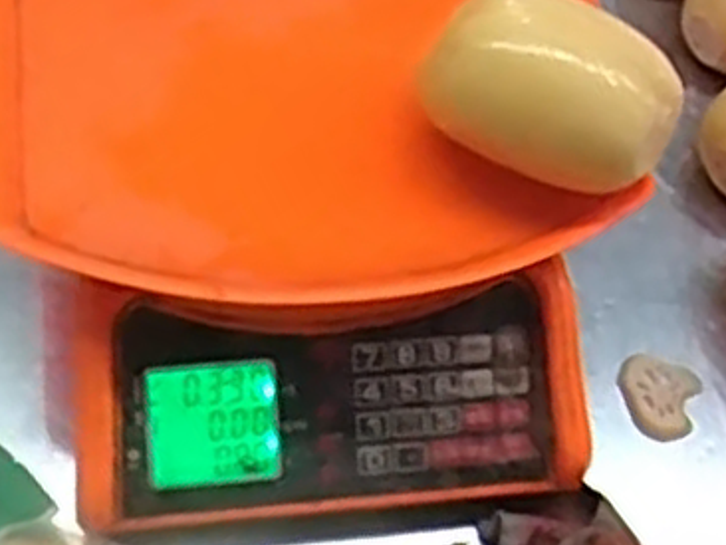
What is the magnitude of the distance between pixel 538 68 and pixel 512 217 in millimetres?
83

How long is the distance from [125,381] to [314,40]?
19.0 cm

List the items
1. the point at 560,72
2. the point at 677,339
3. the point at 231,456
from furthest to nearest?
the point at 677,339
the point at 231,456
the point at 560,72

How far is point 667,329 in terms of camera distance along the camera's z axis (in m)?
0.674

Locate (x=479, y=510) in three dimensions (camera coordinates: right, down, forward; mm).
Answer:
(54, 110, 588)

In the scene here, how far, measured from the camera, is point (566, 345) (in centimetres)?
57.4

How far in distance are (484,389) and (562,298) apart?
0.054 metres

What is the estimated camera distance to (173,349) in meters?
0.556

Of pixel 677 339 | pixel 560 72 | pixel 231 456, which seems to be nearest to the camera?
pixel 560 72

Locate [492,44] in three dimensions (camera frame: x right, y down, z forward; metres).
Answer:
(0.052, -0.091, 0.515)

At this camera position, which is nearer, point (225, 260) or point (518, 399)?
point (225, 260)

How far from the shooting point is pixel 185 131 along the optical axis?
0.569m

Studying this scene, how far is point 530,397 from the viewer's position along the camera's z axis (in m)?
0.581

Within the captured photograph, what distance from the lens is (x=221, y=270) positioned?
0.526 meters

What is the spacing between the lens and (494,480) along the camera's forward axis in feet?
1.915

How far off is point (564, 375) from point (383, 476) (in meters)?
0.093

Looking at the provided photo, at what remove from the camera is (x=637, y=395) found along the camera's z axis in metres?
0.648

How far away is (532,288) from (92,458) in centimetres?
20.9

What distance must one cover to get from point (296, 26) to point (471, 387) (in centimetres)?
19.3

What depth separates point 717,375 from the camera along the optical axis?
680 mm

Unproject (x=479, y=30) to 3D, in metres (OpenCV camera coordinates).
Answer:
(0.047, -0.098, 0.523)

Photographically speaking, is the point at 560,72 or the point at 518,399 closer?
the point at 560,72
